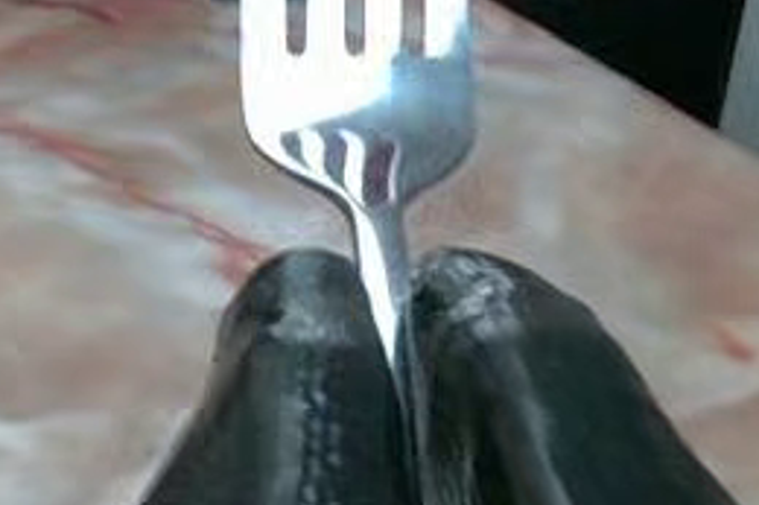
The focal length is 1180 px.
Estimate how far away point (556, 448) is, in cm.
6.8
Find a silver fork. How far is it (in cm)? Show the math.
Location: (369, 121)
Edge pixels: (240, 70), (468, 61)
Apparent size = sqrt((468 - 240)^2 + (70 - 61)^2) = 228 px
Physical size ≈ 2.3 cm
Distance from the camera = focal length * physical size / apparent size = 1180 * 2.3 / 228 = 11.9 cm
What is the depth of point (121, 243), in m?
0.378
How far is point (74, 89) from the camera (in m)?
0.515
